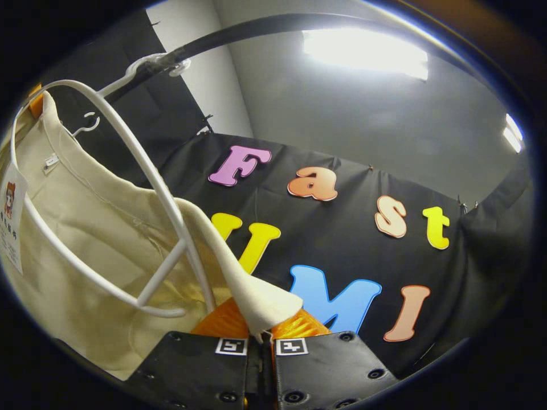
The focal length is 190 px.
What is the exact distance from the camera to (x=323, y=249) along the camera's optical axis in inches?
28.66

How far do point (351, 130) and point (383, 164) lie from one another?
787 millimetres

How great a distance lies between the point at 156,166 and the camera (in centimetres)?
98.3

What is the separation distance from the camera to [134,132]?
741 millimetres

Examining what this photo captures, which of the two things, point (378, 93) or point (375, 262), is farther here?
point (378, 93)

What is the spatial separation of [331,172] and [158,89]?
122.7 cm

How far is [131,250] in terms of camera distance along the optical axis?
12.5 centimetres

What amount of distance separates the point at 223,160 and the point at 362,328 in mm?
1266

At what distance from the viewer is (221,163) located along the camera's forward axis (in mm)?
1084

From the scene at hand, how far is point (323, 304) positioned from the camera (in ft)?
1.927

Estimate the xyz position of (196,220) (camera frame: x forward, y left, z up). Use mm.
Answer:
(116, 52, -12)

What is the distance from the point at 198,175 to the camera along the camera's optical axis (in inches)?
40.28

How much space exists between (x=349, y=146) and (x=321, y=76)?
120.7 centimetres

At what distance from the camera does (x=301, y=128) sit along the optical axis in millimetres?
2412

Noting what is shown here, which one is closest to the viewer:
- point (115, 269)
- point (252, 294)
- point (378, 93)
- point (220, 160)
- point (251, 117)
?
point (252, 294)

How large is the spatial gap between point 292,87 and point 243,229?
6.553ft

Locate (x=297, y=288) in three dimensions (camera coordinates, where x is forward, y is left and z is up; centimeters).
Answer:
(63.5, -9.7, -36.6)

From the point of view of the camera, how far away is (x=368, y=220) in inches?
31.49

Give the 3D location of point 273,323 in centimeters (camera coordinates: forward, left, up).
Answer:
(7.4, -0.1, -6.8)

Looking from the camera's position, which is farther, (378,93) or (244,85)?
(244,85)

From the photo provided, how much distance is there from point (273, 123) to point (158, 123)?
195.6cm

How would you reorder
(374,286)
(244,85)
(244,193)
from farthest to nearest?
(244,85) > (244,193) > (374,286)

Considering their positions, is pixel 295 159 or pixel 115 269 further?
pixel 295 159
